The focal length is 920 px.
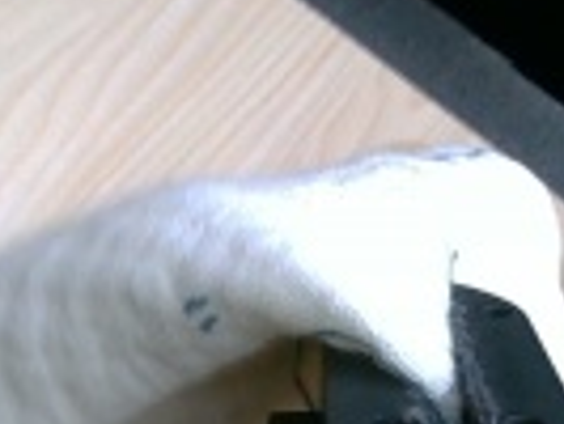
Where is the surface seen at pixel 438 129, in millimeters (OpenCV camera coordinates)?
(81, -42, 475)

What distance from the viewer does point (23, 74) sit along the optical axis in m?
0.393

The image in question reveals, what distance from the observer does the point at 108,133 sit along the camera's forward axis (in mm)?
390

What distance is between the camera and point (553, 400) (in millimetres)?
82

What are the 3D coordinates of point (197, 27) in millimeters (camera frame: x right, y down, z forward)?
(-39, -86, 451)

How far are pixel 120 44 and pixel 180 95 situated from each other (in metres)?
0.035

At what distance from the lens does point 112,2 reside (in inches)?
17.28

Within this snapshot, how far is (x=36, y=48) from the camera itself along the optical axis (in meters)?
0.403

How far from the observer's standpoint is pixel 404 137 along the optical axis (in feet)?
1.513

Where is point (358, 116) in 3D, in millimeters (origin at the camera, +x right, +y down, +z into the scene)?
(38, -46, 456)

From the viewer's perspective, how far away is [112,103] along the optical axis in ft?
1.314

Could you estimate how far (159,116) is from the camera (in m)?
0.407

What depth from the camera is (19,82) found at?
0.388 meters
